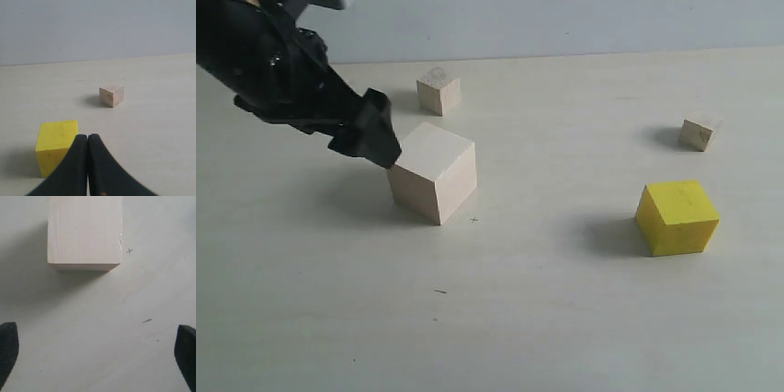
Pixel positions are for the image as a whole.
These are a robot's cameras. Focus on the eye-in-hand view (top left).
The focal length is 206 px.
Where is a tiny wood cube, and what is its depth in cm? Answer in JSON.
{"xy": [112, 95], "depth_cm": 43.9}
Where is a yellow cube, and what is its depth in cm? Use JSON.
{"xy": [55, 144], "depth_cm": 29.5}
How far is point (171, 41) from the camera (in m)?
0.65
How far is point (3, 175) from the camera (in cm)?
33.1
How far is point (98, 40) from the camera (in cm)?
65.4
